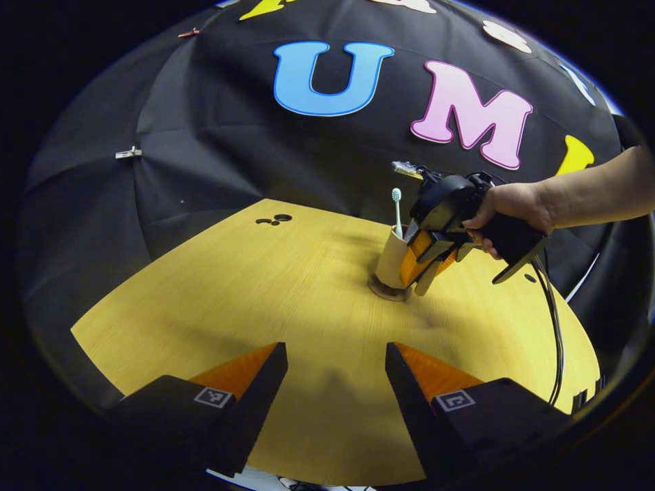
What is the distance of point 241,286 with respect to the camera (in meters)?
0.34

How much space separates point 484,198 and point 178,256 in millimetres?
514

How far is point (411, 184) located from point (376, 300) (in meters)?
0.42

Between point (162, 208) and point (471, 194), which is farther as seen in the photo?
point (162, 208)

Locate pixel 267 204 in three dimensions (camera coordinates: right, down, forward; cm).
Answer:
(-19.4, -15.2, 68.0)

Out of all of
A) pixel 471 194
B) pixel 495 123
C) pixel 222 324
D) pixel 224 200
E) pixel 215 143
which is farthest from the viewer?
pixel 224 200

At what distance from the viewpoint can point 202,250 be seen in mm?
403

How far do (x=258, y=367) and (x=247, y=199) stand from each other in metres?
0.67

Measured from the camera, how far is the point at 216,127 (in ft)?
1.71

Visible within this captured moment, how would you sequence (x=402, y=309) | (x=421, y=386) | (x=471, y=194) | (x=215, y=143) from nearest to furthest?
(x=421, y=386), (x=471, y=194), (x=402, y=309), (x=215, y=143)

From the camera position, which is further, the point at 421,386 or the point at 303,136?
the point at 303,136

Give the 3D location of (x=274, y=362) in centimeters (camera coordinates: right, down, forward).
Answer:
(-3.6, 8.7, 12.2)

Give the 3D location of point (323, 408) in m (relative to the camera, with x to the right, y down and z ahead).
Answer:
(-0.008, 0.196, 0.170)

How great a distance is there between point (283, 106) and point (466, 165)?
547mm

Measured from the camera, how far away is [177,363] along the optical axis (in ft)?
0.59

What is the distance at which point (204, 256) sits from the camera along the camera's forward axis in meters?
0.39

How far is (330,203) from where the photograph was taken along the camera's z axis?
2.258 ft

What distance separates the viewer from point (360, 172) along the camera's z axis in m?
0.60

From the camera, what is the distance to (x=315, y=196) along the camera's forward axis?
681 mm

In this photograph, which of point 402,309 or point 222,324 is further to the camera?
point 402,309

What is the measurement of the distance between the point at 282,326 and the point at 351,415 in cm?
16.2

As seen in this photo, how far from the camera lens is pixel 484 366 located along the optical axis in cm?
21.3

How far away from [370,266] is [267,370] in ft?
1.22
